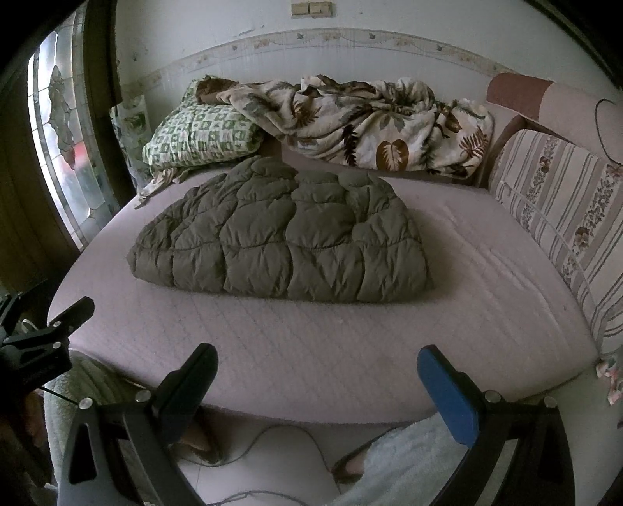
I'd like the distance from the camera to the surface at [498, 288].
432 mm
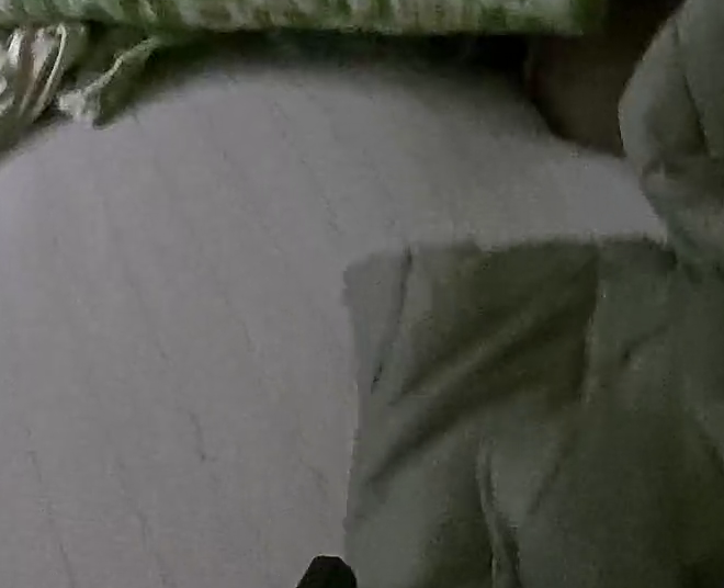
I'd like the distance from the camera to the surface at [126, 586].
215 mm
